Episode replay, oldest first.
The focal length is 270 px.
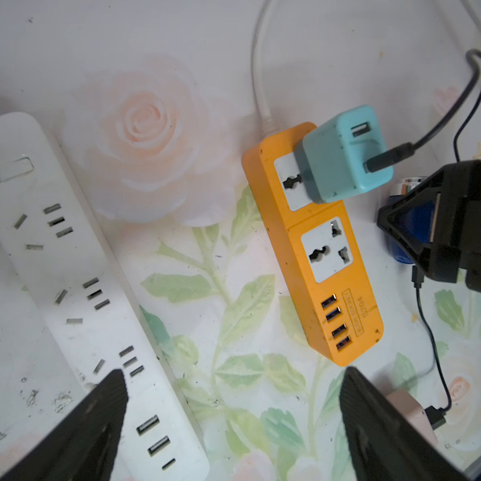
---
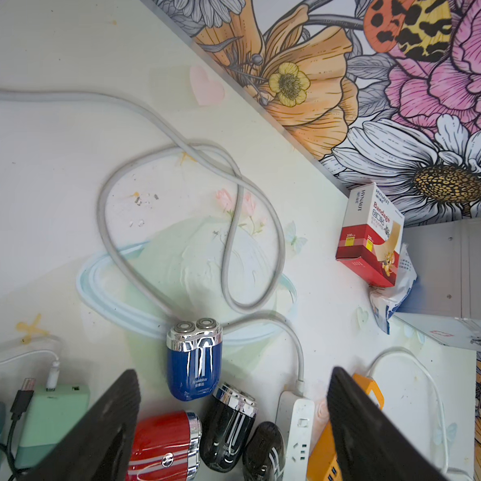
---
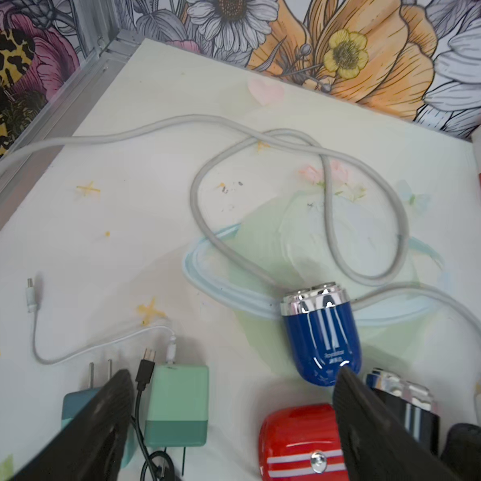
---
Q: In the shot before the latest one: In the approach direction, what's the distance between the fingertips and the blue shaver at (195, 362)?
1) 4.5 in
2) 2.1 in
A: 1)
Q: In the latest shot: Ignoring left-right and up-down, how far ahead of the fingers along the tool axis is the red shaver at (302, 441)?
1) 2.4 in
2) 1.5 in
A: 2)
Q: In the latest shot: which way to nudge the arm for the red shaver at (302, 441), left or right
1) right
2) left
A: 1)
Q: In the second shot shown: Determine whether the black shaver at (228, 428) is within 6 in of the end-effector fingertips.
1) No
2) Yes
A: 1)
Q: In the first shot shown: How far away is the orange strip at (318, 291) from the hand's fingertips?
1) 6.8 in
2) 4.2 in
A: 2)
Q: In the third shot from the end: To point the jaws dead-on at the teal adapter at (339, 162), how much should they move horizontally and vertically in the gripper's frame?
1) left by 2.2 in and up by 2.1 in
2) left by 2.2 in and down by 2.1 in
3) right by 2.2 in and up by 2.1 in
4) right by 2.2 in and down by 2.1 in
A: 3)
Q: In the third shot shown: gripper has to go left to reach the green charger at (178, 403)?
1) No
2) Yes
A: 2)
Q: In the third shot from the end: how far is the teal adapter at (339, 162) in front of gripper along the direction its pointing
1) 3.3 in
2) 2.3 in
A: 1)
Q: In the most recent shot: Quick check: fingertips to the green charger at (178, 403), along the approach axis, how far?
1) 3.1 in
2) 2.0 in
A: 2)
